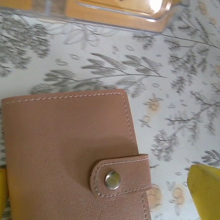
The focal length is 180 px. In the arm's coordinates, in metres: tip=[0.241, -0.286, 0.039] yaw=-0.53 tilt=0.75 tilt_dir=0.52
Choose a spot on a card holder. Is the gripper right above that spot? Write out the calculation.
Card holder: at (67, 151)
Going straight down, the gripper lands at: (96, 174)
Offset right in the image ≈ -0.015 m
Offset up in the image ≈ 0.012 m
Image right, in the arm's axes = (cos(yaw), sin(yaw)) = (cos(-0.53), sin(-0.53)) = (0.863, -0.506)
Image up, in the arm's axes = (-sin(yaw), cos(yaw)) = (0.506, 0.863)
Move = offset right × image right + offset up × image up = -0.015 × (0.863, -0.506) + 0.012 × (0.506, 0.863) = (-0.007, 0.018) m
Target = tip + move = (0.241, -0.286) + (-0.007, 0.018) = (0.234, -0.268) m
Distance to move = √((-0.007)² + 0.018²) = 0.019 m
Lined up (within 0.02 m)? 0.019 < 0.02, so yes
